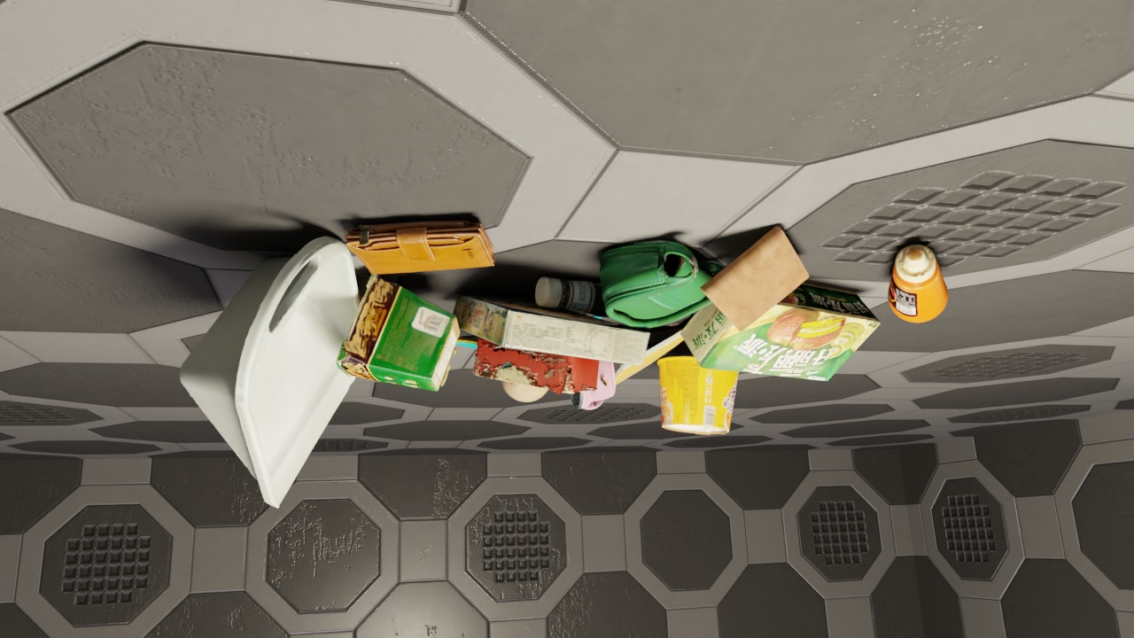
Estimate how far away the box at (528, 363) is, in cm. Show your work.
Opposite edges: (475, 358), (597, 380)
Actual size ~ 17.3 cm
Size in the image = sqrt((597 - 475)**2 + (380 - 358)**2) = 124 px
Focal length ~ 810 px
Distance = focal length * actual size / size in the image = 810 * 17.3 / 124 = 113.0 cm
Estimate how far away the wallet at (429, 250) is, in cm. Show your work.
Opposite edges: (351, 251), (491, 242)
Actual size ~ 13.8 cm
Size in the image = sqrt((491 - 351)**2 + (251 - 242)**2) = 140 px
Distance = focal length * actual size / size in the image = 810 * 13.8 / 140 = 79.8 cm
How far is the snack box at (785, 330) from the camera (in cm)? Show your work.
Opposite edges: (690, 319), (868, 338)
Actual size ~ 22.5 cm
Size in the image = sqrt((868 - 690)**2 + (338 - 319)**2) = 179 px
Distance = focal length * actual size / size in the image = 810 * 22.5 / 179 = 101.8 cm
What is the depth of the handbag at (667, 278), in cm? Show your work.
Opposite edges: (599, 268), (721, 268)
Actual size ~ 13.3 cm
Size in the image = 721 - 599 = 122 px
Distance = focal length * actual size / size in the image = 810 * 13.3 / 122 = 88.3 cm
